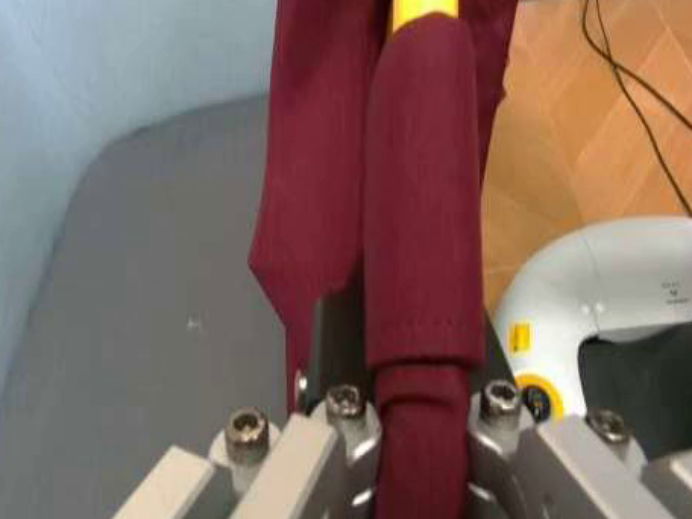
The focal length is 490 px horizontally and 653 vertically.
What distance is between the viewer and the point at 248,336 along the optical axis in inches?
22.63

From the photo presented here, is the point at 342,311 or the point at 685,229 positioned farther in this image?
the point at 685,229

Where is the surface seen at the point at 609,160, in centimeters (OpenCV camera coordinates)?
(67.6, -19.1, 127.4)

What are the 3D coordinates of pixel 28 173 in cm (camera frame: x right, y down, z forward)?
(-46.0, -9.3, 70.1)

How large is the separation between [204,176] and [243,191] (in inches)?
3.01

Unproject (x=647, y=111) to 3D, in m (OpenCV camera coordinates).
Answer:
(0.824, -0.303, 1.360)

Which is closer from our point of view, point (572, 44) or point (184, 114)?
point (184, 114)

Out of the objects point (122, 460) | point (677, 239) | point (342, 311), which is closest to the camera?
point (342, 311)

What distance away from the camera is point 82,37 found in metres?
0.719

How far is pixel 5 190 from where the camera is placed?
0.660 m

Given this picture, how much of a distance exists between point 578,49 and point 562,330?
1.022 meters

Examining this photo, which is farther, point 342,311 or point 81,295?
point 81,295

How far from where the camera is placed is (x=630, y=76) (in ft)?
4.701

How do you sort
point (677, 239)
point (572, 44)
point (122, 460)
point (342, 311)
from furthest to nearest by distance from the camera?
point (572, 44), point (677, 239), point (122, 460), point (342, 311)

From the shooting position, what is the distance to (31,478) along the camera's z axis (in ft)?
1.812

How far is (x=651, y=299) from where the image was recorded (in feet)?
2.456

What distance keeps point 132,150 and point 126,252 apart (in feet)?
0.540

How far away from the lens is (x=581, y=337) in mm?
733

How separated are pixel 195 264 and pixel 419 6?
1.864ft

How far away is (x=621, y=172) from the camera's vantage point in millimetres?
1251

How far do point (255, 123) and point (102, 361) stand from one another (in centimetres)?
33.6

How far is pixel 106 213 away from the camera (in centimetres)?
73.6

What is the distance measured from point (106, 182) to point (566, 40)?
53.77 inches
